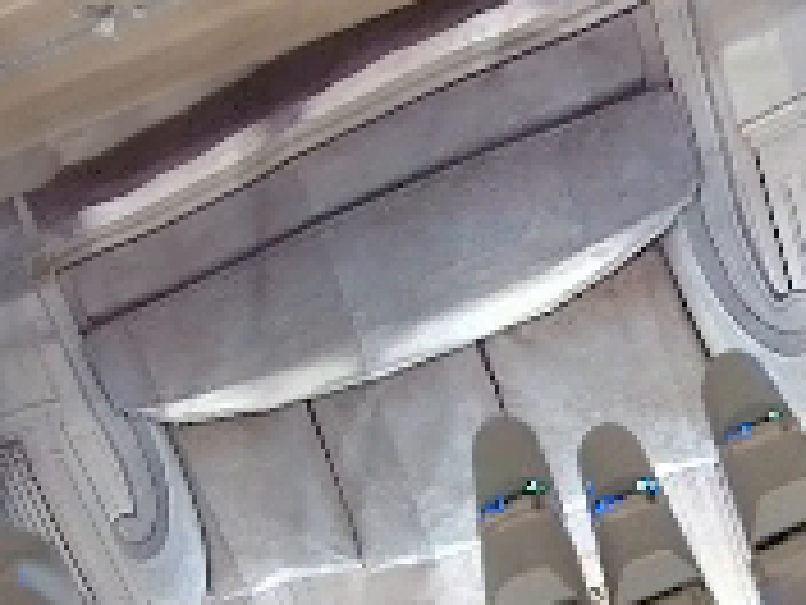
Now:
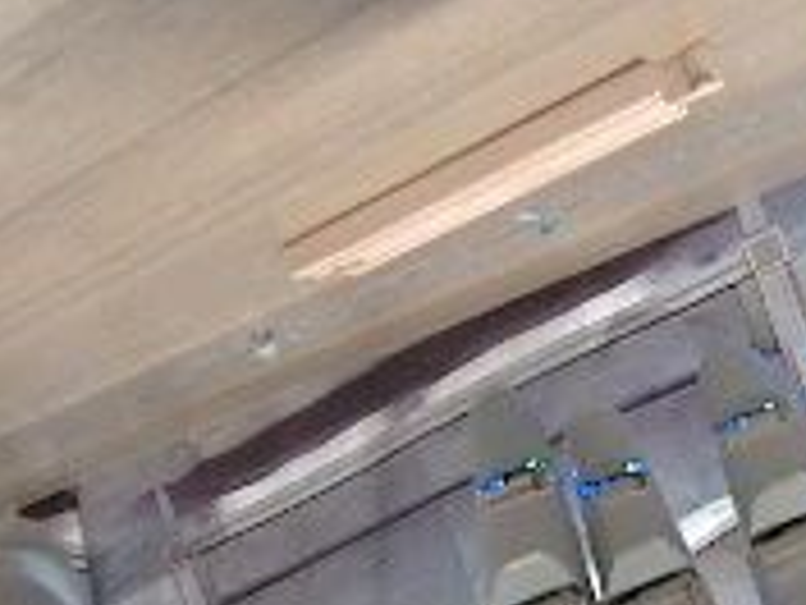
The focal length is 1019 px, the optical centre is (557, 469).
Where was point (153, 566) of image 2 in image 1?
[15, 280]
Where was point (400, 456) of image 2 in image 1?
[278, 174]
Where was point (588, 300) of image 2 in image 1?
[476, 15]
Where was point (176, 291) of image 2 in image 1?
out of view
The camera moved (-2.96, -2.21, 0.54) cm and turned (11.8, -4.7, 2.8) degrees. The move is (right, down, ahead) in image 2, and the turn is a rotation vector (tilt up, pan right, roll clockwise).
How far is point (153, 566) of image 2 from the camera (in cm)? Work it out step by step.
Same point in image 1: (15, 280)
Lens distortion: small, but non-square pixels can throw off triangulation
Depth ≈ 94.9 cm
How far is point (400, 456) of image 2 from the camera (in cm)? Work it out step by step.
Same point in image 1: (278, 174)
Lens distortion: small, but non-square pixels can throw off triangulation
Depth ≈ 85.4 cm
